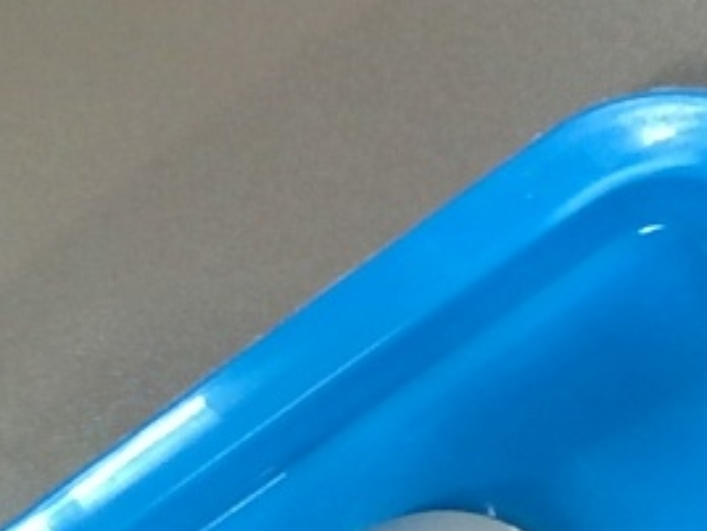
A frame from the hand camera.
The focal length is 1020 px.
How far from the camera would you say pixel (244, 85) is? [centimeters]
21.6 cm
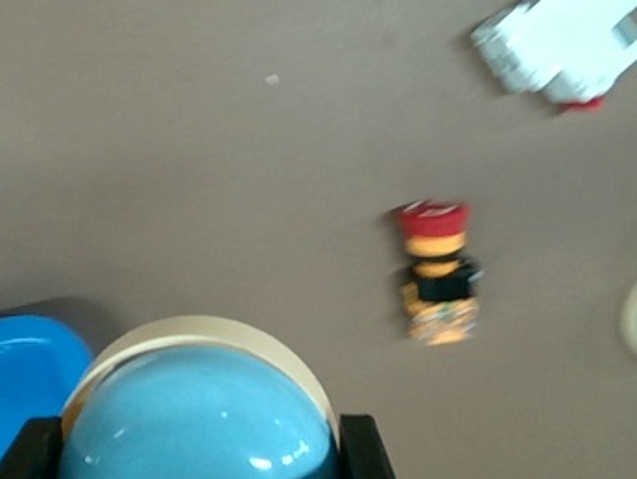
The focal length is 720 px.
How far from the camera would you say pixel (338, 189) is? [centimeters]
42.2 cm
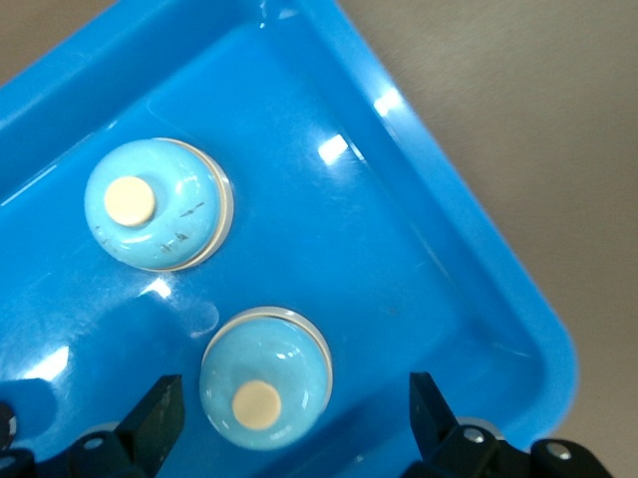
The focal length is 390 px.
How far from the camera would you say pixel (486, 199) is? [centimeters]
19.9 cm
